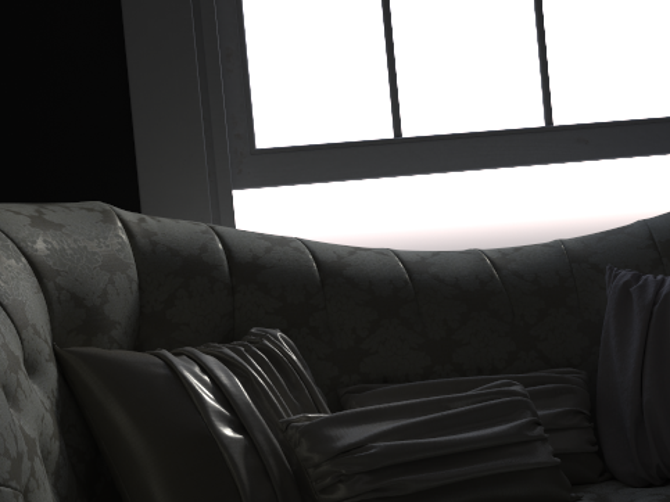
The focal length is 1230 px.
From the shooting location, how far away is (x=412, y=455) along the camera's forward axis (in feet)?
7.06

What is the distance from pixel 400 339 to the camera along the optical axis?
267 cm

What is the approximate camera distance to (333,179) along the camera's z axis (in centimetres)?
332

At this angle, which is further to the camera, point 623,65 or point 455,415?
point 623,65

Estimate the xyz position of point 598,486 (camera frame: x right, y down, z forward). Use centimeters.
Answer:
(53, 47, 245)

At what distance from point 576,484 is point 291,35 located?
4.89ft

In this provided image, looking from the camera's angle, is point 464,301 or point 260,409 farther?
point 464,301

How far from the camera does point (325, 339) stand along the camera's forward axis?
8.69ft

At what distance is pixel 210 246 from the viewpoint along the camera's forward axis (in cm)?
267

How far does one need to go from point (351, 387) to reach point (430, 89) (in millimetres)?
1111

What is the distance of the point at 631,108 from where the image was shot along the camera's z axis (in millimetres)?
3459

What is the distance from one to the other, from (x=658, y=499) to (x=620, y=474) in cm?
22

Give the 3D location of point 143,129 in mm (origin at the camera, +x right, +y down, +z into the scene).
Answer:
(-492, -311, 3179)

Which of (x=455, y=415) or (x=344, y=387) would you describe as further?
(x=344, y=387)

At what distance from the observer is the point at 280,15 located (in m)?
3.35

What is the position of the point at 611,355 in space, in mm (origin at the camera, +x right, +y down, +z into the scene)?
(586, 222, 2598)

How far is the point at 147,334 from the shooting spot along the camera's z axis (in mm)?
2541

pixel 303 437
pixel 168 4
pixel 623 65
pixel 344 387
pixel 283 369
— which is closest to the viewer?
pixel 303 437

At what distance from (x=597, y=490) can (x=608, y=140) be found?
1292 mm

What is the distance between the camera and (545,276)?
2.80 m

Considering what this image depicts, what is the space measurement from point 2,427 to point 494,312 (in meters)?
1.29

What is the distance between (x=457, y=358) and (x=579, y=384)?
0.27m

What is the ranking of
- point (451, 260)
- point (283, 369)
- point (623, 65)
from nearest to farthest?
point (283, 369) < point (451, 260) < point (623, 65)
